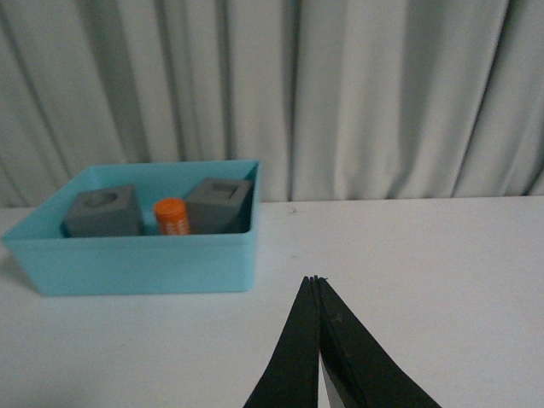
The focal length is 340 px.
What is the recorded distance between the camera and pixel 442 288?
46.8 centimetres

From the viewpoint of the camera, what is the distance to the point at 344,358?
0.067m

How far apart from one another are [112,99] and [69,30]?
115mm

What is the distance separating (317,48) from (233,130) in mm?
194

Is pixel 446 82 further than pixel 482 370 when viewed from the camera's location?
Yes

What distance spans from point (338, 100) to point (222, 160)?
223 mm

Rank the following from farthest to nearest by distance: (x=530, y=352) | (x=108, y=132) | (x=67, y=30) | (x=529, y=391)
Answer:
(x=108, y=132) > (x=67, y=30) > (x=530, y=352) > (x=529, y=391)

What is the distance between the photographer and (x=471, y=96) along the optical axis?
54.6 centimetres

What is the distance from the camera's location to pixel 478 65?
0.518 metres

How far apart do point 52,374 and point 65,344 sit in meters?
0.039

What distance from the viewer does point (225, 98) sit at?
22.94 inches

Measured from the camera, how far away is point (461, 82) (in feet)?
1.759

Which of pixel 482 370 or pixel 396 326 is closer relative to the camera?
pixel 482 370

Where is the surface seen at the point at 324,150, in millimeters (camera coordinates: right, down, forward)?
(95, -95, 610)

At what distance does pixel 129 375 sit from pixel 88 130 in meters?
0.429

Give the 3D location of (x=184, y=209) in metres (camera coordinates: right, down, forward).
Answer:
(-0.132, 0.009, 0.514)

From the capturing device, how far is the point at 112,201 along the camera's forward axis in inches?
21.96

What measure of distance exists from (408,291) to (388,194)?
264 millimetres

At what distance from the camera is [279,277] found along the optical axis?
49.4 cm

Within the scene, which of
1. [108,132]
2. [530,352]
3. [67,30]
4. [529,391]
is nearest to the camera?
[529,391]

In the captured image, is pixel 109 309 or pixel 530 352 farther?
pixel 109 309

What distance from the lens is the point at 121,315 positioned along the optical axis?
44.0cm

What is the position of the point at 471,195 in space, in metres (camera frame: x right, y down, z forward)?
(0.399, -0.016, 0.673)
